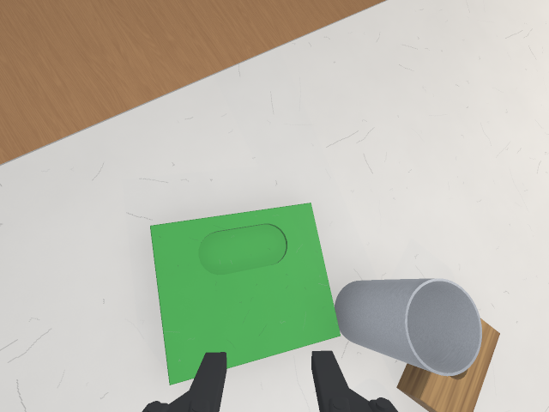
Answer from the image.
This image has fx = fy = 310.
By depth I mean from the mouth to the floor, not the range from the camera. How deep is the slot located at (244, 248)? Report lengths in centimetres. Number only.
0.3
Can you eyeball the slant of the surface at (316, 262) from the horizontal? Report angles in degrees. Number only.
0
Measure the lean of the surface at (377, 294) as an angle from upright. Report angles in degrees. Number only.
0
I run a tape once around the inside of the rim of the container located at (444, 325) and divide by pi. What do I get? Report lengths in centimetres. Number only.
4.6
